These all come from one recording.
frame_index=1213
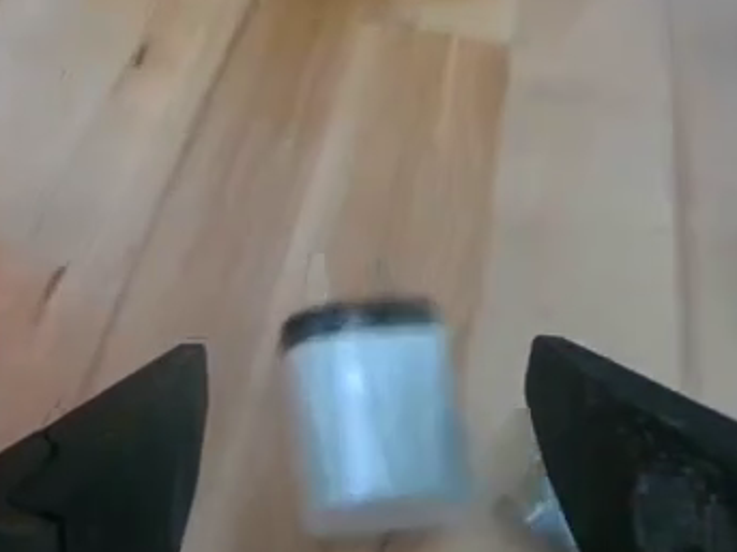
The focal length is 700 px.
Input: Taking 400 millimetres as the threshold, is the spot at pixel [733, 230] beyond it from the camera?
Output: No
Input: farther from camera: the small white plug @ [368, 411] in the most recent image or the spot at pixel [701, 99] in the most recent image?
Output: The spot at pixel [701, 99] in the most recent image
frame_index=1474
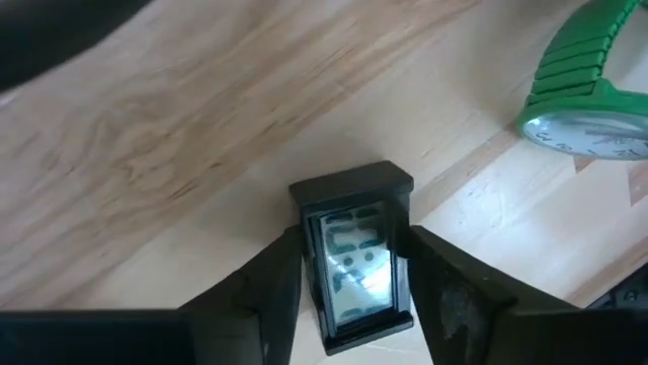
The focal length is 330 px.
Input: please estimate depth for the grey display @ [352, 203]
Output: 83 millimetres
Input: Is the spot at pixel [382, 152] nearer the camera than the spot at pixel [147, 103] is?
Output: No
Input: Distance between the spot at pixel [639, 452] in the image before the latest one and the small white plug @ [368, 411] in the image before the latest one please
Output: 43 millimetres
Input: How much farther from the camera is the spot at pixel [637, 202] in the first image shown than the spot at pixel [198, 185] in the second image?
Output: 90 millimetres
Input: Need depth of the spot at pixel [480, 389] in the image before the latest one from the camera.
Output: 147 millimetres
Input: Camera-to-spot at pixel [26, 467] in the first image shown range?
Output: 63 millimetres
